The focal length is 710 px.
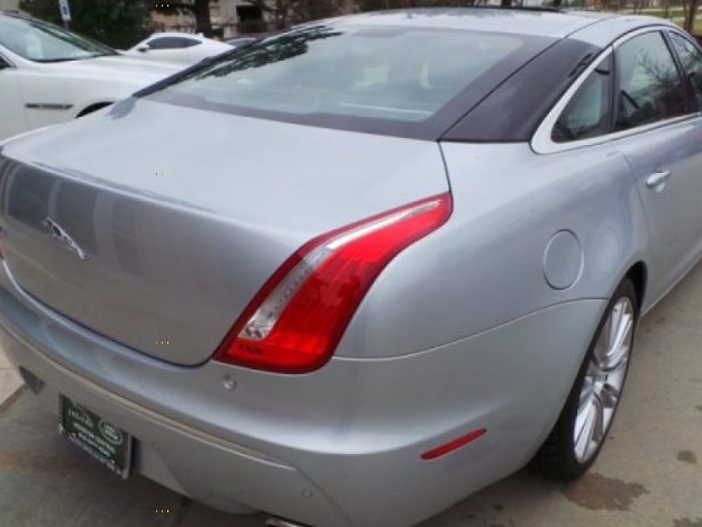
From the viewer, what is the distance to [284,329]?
1492mm

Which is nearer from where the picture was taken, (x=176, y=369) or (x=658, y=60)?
(x=176, y=369)

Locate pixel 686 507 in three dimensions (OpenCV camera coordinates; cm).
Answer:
(107, 77, 219)

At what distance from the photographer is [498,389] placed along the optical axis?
1689mm

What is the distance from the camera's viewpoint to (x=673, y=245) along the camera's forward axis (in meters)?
2.80

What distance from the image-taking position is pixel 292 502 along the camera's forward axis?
160 centimetres

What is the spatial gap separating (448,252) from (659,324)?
2.37 meters

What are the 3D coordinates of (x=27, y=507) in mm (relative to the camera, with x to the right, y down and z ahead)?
(-1009, 762, 2241)

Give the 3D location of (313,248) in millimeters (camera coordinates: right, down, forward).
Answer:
(-76, -30, 1473)

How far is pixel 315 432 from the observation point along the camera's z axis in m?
1.51

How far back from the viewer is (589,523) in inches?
84.2

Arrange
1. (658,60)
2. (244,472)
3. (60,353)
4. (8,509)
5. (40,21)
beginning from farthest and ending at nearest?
(40,21) > (658,60) > (8,509) > (60,353) > (244,472)

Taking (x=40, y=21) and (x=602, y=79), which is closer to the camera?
(x=602, y=79)

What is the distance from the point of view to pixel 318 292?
1467 millimetres

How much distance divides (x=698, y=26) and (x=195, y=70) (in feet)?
106

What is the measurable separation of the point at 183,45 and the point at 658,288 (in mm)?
14238

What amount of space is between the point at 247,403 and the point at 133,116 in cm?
113

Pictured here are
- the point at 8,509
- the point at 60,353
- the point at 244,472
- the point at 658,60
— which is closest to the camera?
the point at 244,472

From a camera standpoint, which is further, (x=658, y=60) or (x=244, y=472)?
(x=658, y=60)

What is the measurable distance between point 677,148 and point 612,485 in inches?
52.8

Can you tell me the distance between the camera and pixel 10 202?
200cm

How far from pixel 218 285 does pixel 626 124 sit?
5.44 ft

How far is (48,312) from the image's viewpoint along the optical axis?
1.96 meters
